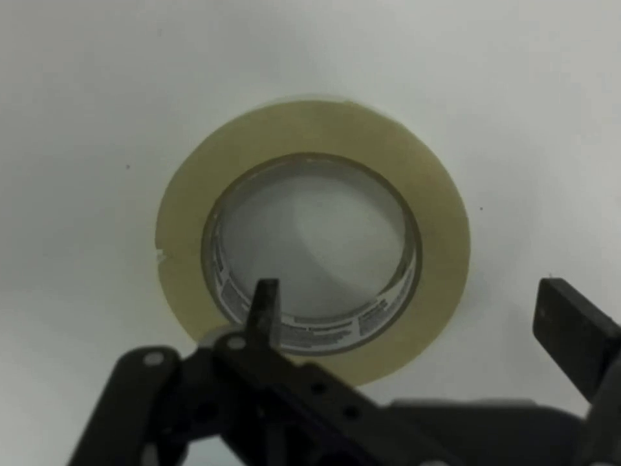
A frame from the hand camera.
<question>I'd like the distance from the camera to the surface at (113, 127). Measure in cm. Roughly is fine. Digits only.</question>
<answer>18</answer>
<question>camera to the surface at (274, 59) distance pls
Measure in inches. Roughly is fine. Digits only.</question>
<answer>7</answer>
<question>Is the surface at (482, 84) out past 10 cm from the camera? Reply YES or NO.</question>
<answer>YES</answer>
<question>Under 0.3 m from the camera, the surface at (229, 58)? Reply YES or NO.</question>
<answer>YES</answer>
